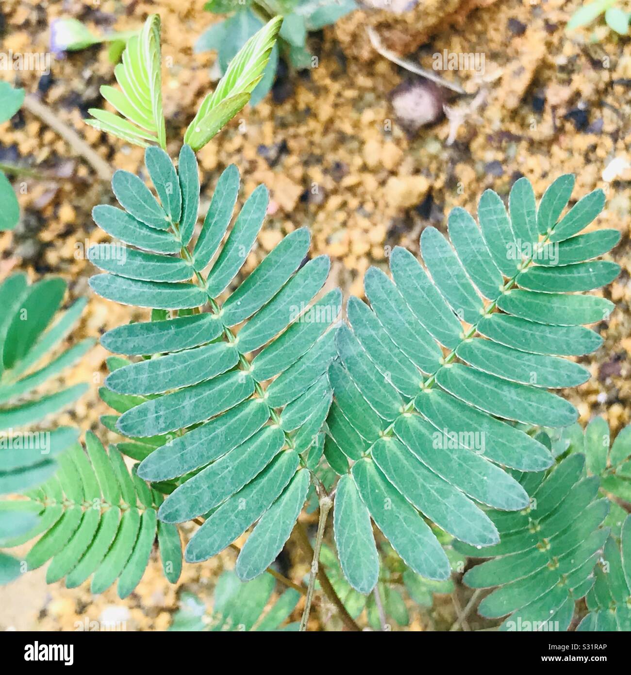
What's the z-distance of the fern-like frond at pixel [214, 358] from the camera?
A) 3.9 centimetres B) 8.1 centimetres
B)
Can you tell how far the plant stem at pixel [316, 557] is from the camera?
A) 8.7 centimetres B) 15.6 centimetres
A)
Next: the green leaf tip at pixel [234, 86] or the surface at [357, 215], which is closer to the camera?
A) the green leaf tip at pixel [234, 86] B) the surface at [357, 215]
A)
